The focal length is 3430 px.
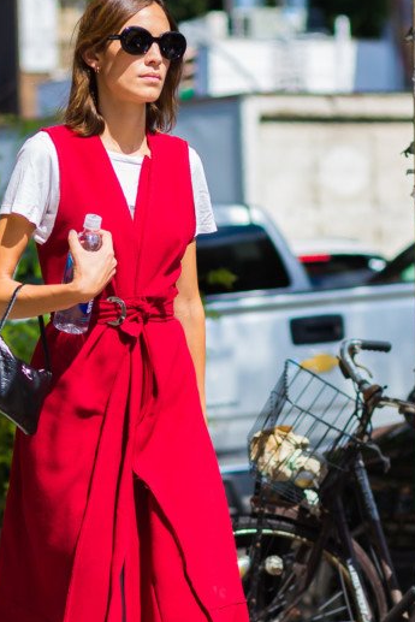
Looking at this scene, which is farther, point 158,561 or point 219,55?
point 219,55

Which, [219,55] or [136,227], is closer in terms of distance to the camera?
[136,227]

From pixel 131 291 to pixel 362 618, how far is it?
293cm

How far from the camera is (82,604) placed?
25.7 feet

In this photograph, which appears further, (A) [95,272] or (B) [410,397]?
(B) [410,397]

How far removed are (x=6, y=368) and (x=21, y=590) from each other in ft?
1.99

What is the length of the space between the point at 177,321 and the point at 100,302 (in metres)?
0.34

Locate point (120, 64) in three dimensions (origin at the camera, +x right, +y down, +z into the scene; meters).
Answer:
(-0.21, -0.59, 8.22)

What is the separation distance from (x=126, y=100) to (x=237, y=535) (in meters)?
3.54

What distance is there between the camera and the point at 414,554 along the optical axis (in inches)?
508

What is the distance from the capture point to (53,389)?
8137mm

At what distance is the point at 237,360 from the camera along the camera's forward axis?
18.3 meters

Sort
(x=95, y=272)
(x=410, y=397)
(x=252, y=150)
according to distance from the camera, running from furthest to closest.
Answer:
1. (x=252, y=150)
2. (x=410, y=397)
3. (x=95, y=272)

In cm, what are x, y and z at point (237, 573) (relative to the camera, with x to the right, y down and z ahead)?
(7, 62, 810)

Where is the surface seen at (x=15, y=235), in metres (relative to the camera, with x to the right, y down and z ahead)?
(-0.45, -0.18, 8.08)

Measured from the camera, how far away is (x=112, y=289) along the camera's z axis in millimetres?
8081

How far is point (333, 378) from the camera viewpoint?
681 inches

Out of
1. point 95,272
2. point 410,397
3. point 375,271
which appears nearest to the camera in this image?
point 95,272

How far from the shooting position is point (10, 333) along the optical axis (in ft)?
52.2

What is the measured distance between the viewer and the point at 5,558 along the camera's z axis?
27.2 ft

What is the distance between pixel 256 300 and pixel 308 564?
23.3ft

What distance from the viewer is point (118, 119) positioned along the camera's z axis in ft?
27.3

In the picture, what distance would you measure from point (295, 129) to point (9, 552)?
141ft
